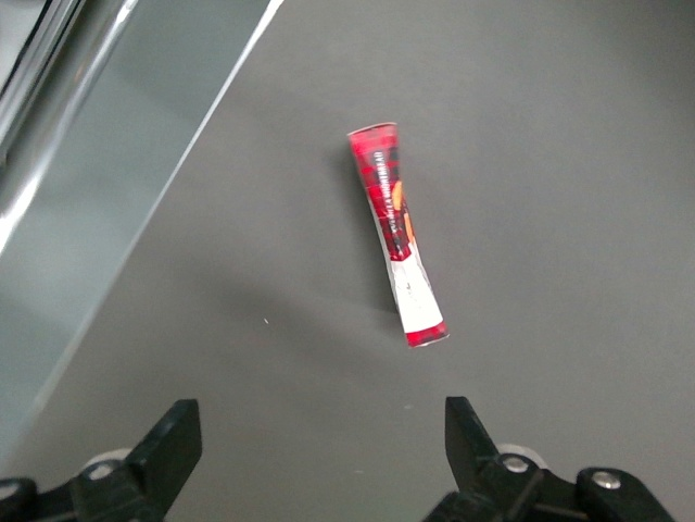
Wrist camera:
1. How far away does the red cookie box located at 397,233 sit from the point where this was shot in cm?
38.3
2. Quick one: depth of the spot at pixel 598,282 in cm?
50.7
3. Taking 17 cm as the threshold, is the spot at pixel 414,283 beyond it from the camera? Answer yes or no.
Yes
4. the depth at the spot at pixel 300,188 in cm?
48.0
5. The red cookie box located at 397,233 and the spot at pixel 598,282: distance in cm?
29.0
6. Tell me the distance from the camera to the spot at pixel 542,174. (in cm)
47.9
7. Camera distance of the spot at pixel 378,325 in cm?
51.6
